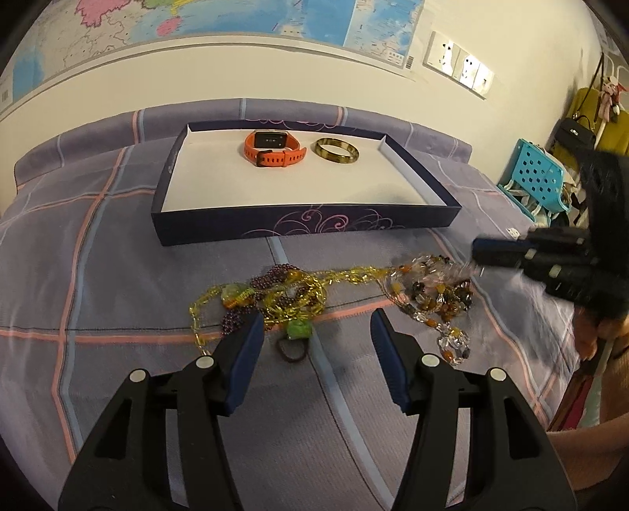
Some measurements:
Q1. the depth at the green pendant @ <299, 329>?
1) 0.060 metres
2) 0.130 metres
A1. 2

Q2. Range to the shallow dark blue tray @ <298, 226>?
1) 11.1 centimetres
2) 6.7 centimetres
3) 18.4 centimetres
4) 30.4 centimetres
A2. 3

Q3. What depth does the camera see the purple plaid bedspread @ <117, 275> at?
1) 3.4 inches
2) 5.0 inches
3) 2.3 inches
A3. 2

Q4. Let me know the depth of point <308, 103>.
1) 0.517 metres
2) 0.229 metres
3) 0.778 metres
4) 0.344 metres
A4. 4

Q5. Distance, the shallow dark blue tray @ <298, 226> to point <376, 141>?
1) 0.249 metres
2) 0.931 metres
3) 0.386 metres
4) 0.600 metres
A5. 1

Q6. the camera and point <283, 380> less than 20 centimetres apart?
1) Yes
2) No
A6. 1

